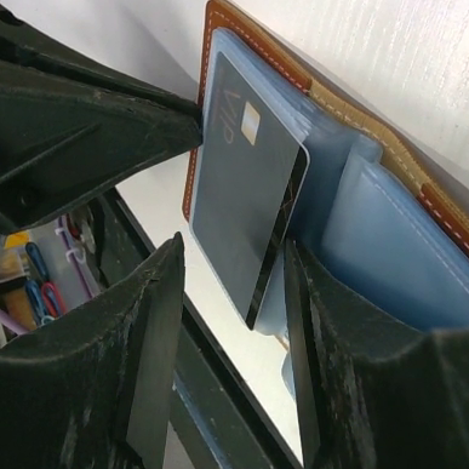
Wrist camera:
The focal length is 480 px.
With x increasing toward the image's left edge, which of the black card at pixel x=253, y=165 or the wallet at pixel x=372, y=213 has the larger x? the black card
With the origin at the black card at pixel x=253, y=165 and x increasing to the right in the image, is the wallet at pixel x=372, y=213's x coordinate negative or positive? positive
